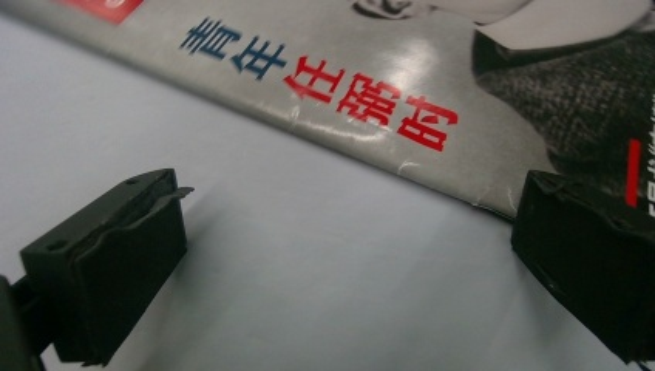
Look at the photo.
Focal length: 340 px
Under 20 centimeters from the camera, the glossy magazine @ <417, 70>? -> yes
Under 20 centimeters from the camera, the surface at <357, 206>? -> yes
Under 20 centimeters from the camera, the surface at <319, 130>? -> yes
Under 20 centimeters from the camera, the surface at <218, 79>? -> yes
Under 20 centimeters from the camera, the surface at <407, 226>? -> yes
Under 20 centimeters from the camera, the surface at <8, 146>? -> yes
